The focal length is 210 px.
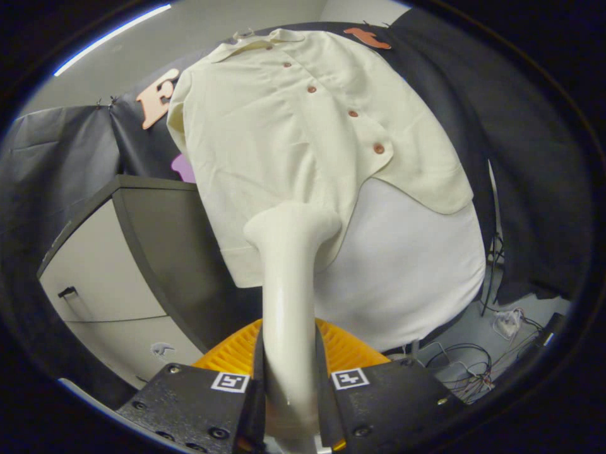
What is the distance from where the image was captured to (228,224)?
263mm

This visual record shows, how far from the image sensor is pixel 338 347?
9.5cm

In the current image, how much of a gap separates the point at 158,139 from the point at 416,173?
855 mm

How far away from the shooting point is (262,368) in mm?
74

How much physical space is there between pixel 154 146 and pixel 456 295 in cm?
102.5

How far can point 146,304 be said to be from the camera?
161 millimetres

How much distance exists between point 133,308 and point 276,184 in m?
0.26

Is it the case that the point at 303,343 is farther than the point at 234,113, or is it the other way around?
the point at 234,113

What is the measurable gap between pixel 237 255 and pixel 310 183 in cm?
14.7

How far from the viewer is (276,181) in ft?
0.86

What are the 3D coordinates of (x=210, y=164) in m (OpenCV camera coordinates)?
(-0.132, -0.106, 0.266)

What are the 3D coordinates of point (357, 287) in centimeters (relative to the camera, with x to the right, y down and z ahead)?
(7.5, 9.3, 26.4)

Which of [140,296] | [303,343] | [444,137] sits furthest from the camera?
[444,137]

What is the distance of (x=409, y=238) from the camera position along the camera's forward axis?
0.846 feet

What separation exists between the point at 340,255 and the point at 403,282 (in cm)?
10.6

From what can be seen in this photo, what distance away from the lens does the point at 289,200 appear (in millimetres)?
264

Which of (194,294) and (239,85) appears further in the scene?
(239,85)

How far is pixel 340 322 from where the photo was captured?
0.880 ft

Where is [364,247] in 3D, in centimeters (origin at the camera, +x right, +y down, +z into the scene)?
(8.1, 3.0, 26.3)

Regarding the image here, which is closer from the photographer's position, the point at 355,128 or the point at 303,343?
the point at 303,343

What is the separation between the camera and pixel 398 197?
0.26 m

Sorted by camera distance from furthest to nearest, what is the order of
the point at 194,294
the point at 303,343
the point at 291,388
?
the point at 194,294 → the point at 303,343 → the point at 291,388

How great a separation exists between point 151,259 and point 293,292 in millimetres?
147
